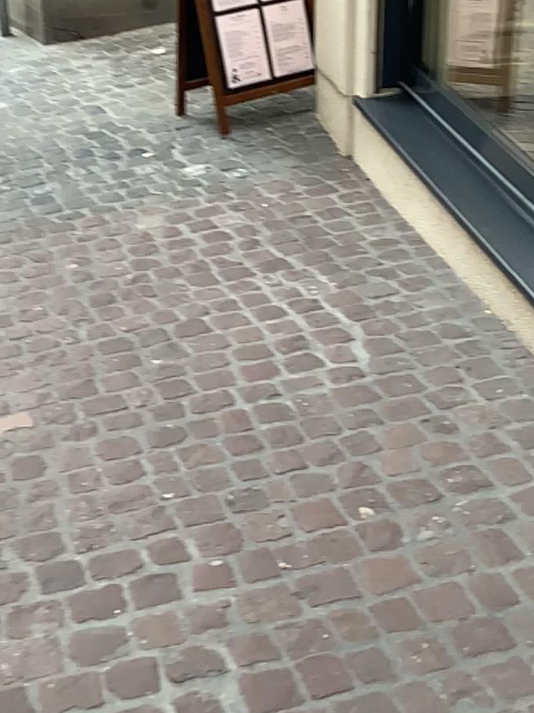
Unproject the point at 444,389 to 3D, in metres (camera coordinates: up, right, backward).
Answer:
(-0.08, 0.42, -3.18)

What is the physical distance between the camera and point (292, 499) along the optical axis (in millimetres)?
2797

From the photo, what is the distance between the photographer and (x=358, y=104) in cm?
465

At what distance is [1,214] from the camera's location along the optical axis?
14.9ft

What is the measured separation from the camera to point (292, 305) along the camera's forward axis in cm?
368

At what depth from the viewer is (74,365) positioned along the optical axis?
11.2 ft

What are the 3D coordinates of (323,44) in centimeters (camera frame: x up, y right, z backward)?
(116, 21, -475)

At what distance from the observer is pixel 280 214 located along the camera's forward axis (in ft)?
14.3

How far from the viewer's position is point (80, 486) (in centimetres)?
288

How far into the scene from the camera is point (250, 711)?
7.32 feet

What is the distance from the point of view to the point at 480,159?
3.87 meters

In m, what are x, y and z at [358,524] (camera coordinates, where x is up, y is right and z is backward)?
(-0.33, 0.18, -2.70)
